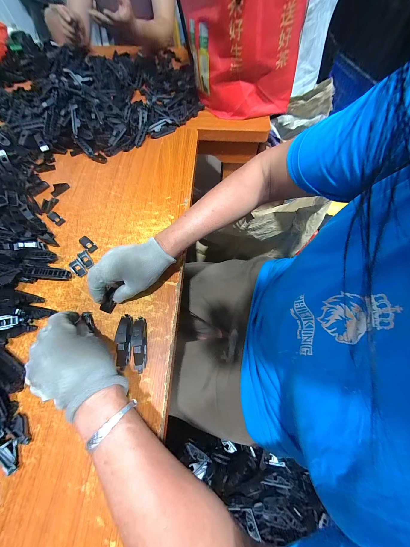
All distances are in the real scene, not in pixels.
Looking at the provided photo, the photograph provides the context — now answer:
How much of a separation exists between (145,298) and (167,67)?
31.11 inches

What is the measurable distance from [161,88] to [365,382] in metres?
0.82

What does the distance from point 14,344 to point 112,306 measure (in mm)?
161

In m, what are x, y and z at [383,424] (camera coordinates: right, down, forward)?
(0.142, 0.121, 0.157)

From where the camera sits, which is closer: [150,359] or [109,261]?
[109,261]

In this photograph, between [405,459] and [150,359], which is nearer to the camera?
[405,459]

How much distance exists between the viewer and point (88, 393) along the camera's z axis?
0.22 metres

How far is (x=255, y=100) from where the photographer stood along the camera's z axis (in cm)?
53.0

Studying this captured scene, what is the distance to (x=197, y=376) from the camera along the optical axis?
1.262 feet

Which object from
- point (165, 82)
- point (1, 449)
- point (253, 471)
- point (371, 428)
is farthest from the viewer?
point (165, 82)

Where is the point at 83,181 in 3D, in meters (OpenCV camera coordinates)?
(-0.284, -0.215, 0.459)

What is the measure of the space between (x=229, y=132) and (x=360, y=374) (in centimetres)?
62.0

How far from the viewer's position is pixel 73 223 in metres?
0.41

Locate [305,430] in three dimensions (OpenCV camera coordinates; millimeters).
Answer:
(106, 165, 206)

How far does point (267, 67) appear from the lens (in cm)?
47.2

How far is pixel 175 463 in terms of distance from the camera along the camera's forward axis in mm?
205

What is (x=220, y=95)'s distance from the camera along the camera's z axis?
526 millimetres

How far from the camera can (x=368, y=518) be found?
12.6 cm

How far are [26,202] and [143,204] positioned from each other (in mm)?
244

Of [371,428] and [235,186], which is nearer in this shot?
[371,428]

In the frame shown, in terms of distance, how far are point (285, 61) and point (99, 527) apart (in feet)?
2.97

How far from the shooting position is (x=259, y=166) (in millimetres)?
310

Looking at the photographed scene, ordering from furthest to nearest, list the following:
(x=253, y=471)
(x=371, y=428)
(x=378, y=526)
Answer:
1. (x=253, y=471)
2. (x=371, y=428)
3. (x=378, y=526)
